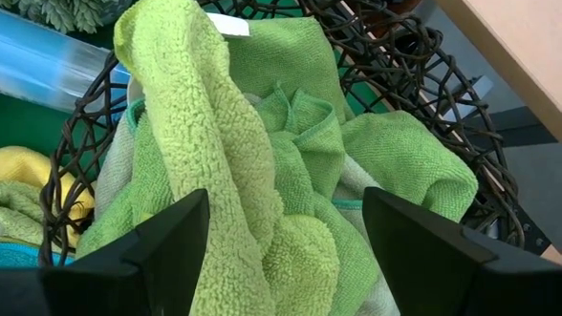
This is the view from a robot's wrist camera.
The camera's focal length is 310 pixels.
Going by the picture, should the black basket at [397, 61] be shifted right or left to make it more off-centre? right
If the hand sits mid-frame, which side of it, left or right, has more room to spare because of the black basket at [397, 61]? left
Measuring sideways from the succulent plant at [63, 6], which edge of the frame, right or left, could a ruler reach in the shortest distance? left
